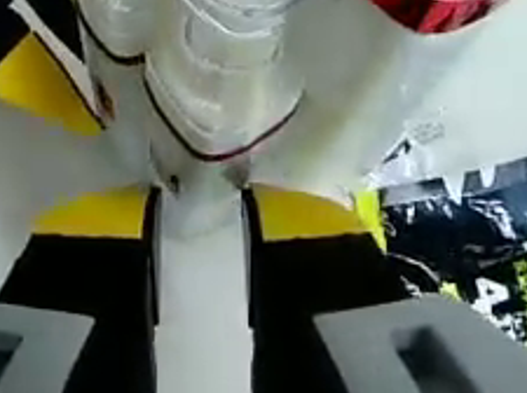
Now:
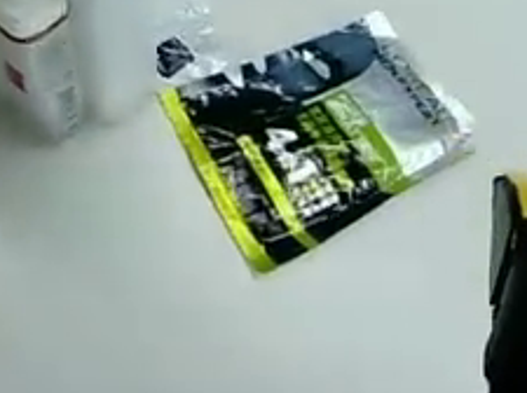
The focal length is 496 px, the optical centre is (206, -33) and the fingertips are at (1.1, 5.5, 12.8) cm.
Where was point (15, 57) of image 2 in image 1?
[182, 170]
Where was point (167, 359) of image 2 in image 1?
out of view
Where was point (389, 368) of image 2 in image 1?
out of view
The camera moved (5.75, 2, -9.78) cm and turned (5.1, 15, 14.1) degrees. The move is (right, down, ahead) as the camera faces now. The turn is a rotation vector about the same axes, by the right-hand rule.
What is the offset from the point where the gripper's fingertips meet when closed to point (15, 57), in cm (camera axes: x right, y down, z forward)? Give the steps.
In image 1: (182, 170)
Lens distortion: noticeable, but triangulation still works here
With the camera's turn undone = (182, 170) rotated by (-5.1, -15, -14.1) degrees = (106, 248)
Shift in y = 248 - 57 = 191 px
Pixels from centre = 248 - (-33) = 281 px
Depth = (focal length * move down - pixels from centre * move ahead) / shift = (496 * 2 - 281 * (-9.78)) / 191 = (992 - (-2748.18)) / 191 = 3740.18 / 191 = 19.6 cm
Right of the camera: about -8.1 cm
Down from the camera: about 3.8 cm
From the fingertips = (right, down, depth) - fingertips = (-8.1, 3.8, 19.6) - (1.1, 5.5, 12.8) = (-9.2, -1.7, 6.8) cm
Between the fingers? no
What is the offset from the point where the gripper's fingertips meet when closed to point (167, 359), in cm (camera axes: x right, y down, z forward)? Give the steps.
In image 1: out of view, so can't triangulate
Estimated depth: about 15.5 cm
Right of the camera: about -1.6 cm
Down from the camera: about 16.0 cm
From the fingertips = (right, down, depth) - fingertips = (-1.6, 16.0, 15.5) - (1.1, 5.5, 12.8) = (-2.7, 10.5, 2.7) cm
Between the fingers? no
